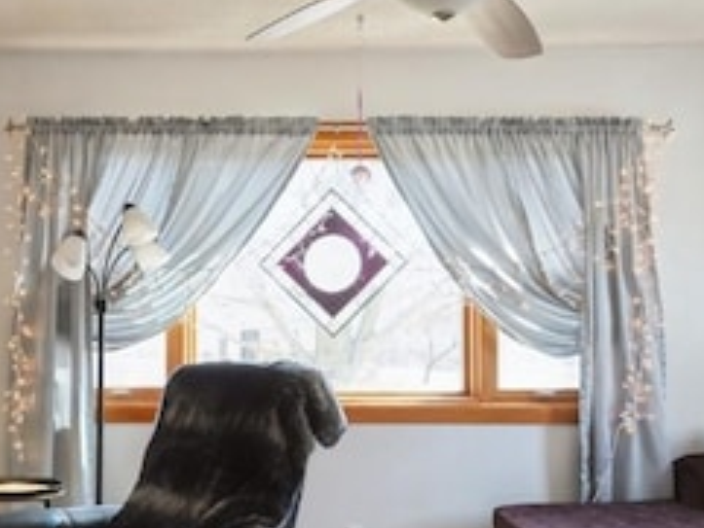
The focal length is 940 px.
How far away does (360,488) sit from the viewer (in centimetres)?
396

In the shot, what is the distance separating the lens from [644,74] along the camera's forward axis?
4.31 meters

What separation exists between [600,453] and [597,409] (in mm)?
179

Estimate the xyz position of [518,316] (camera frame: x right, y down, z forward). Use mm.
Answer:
(661, 228, 4074)

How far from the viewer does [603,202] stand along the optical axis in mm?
4153

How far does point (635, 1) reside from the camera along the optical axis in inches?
147

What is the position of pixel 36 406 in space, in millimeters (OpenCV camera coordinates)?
(-1296, 587, 3665)

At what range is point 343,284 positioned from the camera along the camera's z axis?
410 cm

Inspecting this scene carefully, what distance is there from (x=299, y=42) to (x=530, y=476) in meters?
2.04

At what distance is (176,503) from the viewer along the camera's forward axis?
2.85 meters

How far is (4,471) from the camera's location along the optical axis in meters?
3.70

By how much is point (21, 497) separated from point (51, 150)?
1.48 m

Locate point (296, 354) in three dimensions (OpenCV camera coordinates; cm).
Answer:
(-25, 39, 404)

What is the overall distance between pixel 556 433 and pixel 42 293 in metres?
2.23

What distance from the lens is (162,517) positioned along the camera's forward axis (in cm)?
284

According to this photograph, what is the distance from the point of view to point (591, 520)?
3.53 m

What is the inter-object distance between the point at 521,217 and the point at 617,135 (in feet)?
1.73

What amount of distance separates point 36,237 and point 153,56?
922 millimetres
